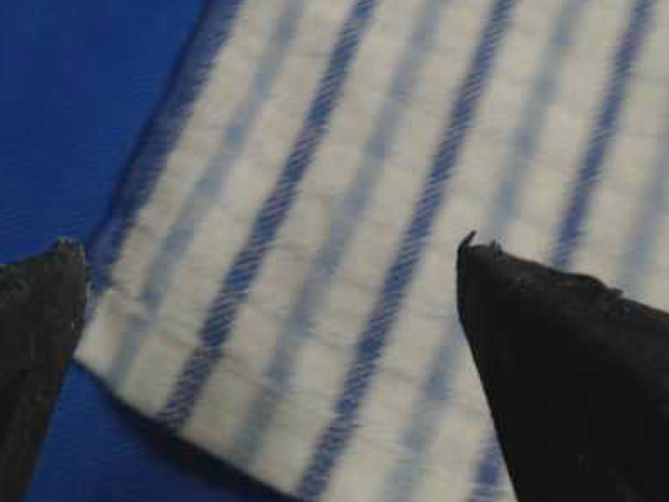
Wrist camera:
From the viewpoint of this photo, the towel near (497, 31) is 0.224 m away.
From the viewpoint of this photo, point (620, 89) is 0.219 m away.
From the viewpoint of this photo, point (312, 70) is 0.220 m away.
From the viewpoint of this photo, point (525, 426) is 0.140 m away.
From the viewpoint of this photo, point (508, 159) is 0.214 m away.
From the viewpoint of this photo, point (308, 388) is 0.196 m away.
